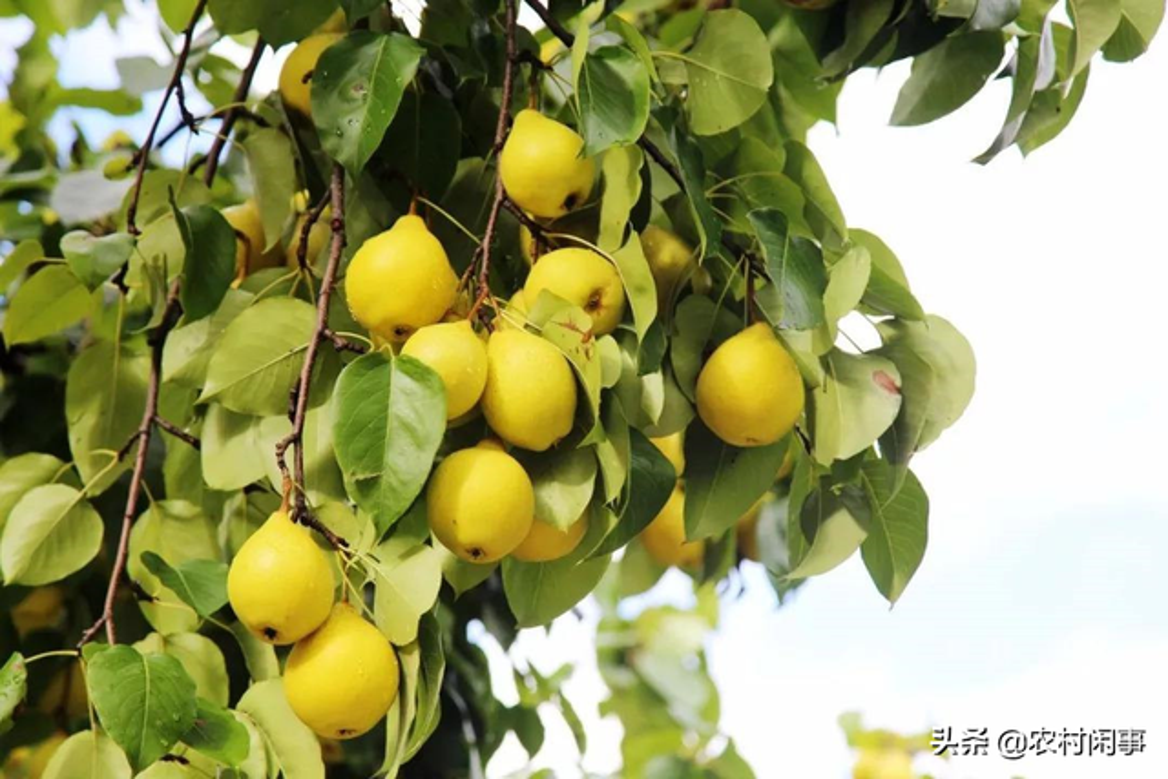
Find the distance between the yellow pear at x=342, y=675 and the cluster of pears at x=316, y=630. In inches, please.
1.4
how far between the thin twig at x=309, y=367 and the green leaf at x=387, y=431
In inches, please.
3.1
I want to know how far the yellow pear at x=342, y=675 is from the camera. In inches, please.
43.8
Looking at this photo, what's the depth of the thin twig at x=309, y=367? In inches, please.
44.4
